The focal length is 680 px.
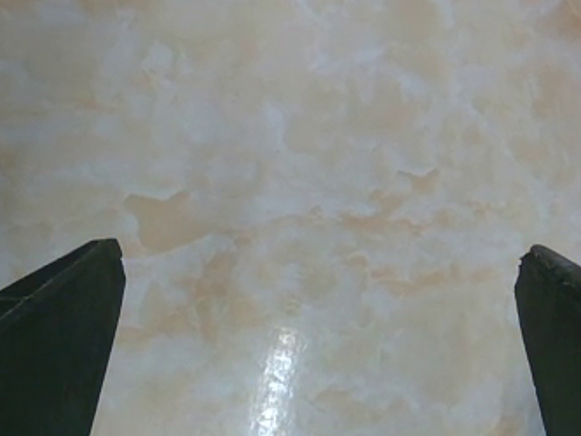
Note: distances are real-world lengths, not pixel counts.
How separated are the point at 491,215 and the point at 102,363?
309 millimetres

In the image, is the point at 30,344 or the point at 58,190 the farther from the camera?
the point at 58,190

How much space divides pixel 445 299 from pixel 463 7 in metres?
0.177

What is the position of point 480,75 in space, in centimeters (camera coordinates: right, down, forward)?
(11.7, -8.7, 41.0)

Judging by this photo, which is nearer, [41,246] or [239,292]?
[41,246]

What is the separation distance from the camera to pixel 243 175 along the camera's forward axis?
34.5 centimetres

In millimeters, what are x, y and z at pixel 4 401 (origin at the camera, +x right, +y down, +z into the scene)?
(-41, 26, 99)

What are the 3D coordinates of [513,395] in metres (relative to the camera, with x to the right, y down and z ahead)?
(0.131, 0.103, 0.401)

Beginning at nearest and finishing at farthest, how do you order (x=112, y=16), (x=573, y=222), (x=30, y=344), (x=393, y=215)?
1. (x=30, y=344)
2. (x=112, y=16)
3. (x=393, y=215)
4. (x=573, y=222)

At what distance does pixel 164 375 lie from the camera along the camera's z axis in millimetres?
323

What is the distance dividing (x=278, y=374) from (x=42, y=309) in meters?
0.244

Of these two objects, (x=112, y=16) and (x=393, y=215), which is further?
(x=393, y=215)

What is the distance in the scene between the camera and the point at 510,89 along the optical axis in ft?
1.373

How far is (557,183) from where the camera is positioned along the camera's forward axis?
42.7 cm

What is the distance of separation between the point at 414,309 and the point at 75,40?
22.4 cm

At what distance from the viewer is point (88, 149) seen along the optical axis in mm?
316

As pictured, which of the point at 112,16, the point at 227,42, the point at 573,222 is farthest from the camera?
the point at 573,222

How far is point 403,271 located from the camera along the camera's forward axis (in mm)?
378

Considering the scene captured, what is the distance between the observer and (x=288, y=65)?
36.0 cm

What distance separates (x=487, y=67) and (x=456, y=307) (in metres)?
0.149

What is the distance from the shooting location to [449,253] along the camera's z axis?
0.390 meters

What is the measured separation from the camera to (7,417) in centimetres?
10.0

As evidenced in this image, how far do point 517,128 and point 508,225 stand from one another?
0.062 m
